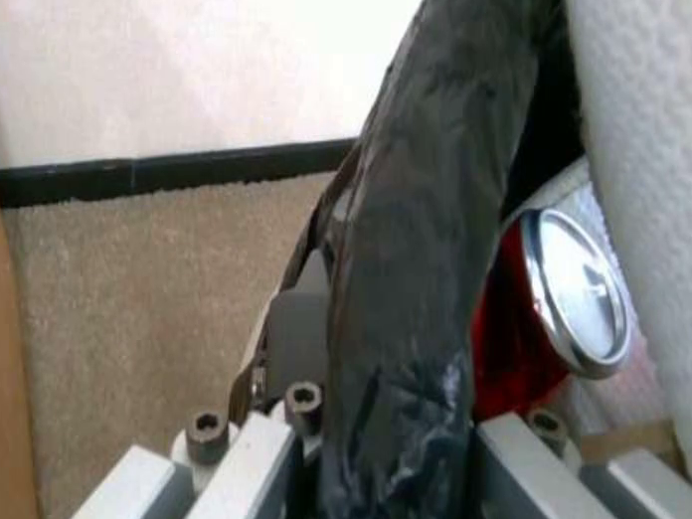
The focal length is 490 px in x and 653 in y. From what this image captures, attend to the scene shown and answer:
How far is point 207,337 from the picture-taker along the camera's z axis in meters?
0.626

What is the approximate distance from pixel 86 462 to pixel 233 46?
407 mm

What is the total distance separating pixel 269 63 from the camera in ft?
2.021

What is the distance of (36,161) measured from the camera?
57.4cm

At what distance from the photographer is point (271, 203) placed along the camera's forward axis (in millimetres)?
718

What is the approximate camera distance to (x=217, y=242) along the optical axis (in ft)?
2.206

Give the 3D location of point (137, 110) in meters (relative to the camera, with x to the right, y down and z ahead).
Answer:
(-0.259, -0.139, 0.583)

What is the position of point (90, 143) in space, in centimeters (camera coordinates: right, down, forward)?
(-32.4, -11.1, 58.8)

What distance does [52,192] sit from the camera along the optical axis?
1.985 ft

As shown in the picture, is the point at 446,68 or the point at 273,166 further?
the point at 273,166

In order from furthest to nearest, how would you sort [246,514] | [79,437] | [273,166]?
[273,166] → [79,437] → [246,514]

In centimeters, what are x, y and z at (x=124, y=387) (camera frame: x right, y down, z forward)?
(-27.4, 11.8, 57.0)

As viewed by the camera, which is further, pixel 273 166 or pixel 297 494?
pixel 273 166

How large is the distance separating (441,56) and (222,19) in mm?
512

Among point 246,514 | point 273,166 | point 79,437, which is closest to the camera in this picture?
point 246,514

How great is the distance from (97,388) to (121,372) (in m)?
0.031

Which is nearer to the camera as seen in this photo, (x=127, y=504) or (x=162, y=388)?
(x=127, y=504)

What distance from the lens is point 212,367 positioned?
61.5 cm

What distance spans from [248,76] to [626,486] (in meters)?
0.597

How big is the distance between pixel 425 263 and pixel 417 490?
0.027 metres

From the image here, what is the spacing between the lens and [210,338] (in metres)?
0.627

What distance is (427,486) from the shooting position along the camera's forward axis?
0.078 m

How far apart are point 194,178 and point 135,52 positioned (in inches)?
7.34
